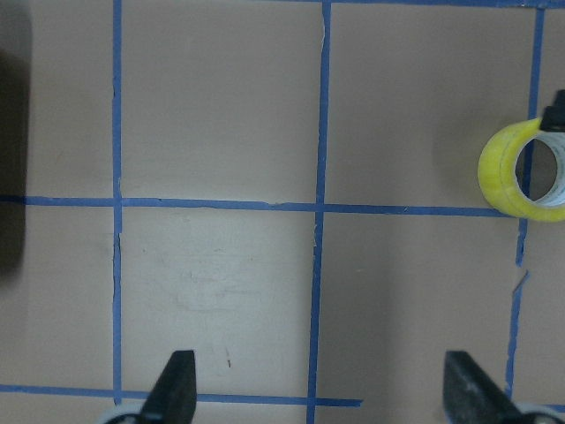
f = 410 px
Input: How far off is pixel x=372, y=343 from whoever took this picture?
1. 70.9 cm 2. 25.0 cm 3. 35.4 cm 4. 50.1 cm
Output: 4.
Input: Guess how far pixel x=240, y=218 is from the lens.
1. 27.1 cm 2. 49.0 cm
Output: 2.
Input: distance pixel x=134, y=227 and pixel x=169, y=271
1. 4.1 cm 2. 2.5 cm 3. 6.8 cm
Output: 3.
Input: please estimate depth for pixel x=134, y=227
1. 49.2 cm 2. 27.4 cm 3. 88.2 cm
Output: 1.
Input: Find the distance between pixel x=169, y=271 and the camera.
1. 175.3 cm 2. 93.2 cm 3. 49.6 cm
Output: 3.
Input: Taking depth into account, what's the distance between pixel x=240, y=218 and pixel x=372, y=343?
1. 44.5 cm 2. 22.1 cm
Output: 2.
